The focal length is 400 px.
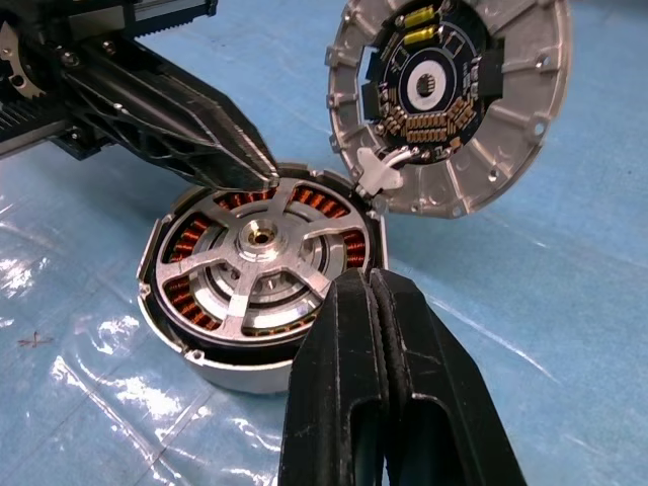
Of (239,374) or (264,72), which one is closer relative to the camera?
(239,374)

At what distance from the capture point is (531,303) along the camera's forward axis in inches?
6.89

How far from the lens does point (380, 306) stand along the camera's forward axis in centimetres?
8.0

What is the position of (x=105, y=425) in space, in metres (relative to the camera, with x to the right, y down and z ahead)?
(-0.084, 0.070, 0.155)

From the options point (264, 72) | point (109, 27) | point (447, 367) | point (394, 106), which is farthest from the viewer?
point (264, 72)

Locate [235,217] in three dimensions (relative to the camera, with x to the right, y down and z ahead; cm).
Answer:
(-3.4, -1.2, 16.1)

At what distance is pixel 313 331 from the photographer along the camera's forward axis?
7.4 cm

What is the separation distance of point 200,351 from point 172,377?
4.2 centimetres

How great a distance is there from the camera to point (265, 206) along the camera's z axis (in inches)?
6.53

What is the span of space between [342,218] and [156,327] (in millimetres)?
79

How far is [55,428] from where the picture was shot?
6.09 inches

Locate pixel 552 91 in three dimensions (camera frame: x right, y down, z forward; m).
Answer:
(0.066, -0.044, 0.111)

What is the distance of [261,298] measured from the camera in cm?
14.2

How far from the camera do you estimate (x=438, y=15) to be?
13.2cm

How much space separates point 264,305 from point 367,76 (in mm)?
98

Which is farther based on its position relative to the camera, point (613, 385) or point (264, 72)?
point (264, 72)

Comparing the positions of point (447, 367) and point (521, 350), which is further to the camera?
point (521, 350)

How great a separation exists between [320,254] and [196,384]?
74 mm

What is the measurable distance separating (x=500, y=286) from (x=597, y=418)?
0.061m

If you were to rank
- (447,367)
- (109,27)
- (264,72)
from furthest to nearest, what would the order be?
1. (264,72)
2. (109,27)
3. (447,367)

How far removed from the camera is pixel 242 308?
13.8cm

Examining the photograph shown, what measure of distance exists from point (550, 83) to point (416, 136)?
47 millimetres

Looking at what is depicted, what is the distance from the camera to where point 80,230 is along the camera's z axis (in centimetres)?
21.4
